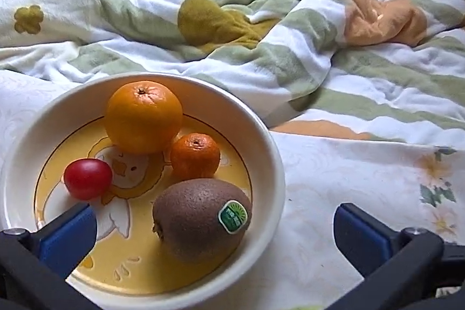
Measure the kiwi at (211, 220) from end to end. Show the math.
Real span ≈ 5.8 cm
Edge pixels: (154, 220), (250, 220)
Span in pixels = 250 - 154 = 96 px
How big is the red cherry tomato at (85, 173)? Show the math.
Real span ≈ 2.8 cm
Edge pixels: (79, 160), (97, 196)
Span in pixels = √((97 - 79)² + (196 - 160)²) = 40 px
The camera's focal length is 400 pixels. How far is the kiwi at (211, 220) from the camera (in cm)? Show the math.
Distance = focal length × real span / span in pixels = 400 × 5.8 / 96 = 24.2 cm
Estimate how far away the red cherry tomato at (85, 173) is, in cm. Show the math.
Distance = focal length × real span / span in pixels = 400 × 2.8 / 40 = 28.0 cm
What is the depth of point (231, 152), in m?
0.307
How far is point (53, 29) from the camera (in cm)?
69.6
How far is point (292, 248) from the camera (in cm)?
26.2
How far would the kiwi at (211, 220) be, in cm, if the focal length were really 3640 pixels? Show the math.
Distance = focal length × real span / span in pixels = 3640 × 5.8 / 96 = 219.9 cm
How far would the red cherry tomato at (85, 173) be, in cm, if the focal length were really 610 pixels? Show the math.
Distance = focal length × real span / span in pixels = 610 × 2.8 / 40 = 42.7 cm
